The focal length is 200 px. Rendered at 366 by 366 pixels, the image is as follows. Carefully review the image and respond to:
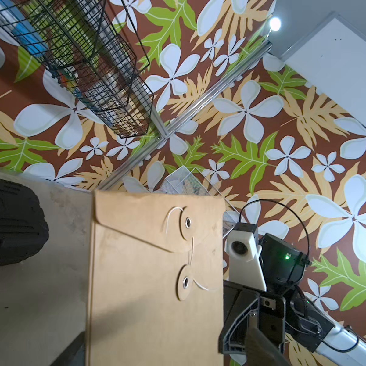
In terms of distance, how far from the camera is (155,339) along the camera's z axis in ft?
0.395

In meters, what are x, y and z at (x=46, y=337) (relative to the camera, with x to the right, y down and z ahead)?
(-0.223, 0.236, 0.327)

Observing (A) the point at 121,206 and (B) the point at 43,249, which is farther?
(B) the point at 43,249

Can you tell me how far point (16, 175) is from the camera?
0.514 meters

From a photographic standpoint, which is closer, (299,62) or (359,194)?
(359,194)

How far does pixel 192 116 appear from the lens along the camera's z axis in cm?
86.2

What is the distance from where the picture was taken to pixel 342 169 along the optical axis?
28.08 inches

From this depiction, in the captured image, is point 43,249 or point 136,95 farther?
point 136,95

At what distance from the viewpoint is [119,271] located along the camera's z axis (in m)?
0.095

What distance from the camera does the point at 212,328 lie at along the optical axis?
190 mm

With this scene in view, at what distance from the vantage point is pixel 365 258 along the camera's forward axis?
2.152 feet

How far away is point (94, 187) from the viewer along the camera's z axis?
84.6 centimetres

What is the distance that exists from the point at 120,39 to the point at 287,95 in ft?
2.169

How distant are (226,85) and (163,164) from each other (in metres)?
0.405

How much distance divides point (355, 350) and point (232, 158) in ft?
1.858

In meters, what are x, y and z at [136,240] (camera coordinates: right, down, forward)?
(-0.024, 0.028, 0.106)

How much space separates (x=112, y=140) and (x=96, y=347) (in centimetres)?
67.7
